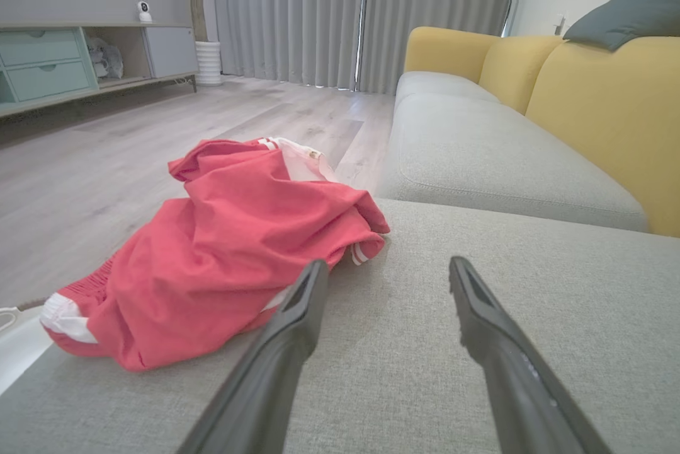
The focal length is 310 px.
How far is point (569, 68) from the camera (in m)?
1.14
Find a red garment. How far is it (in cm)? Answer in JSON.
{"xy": [181, 292], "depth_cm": 18.3}
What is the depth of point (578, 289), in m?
0.30
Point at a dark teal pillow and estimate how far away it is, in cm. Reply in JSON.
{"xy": [626, 19], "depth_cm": 90.8}
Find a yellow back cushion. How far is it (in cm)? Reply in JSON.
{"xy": [667, 108], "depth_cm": 66.4}
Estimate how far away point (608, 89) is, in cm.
88.4
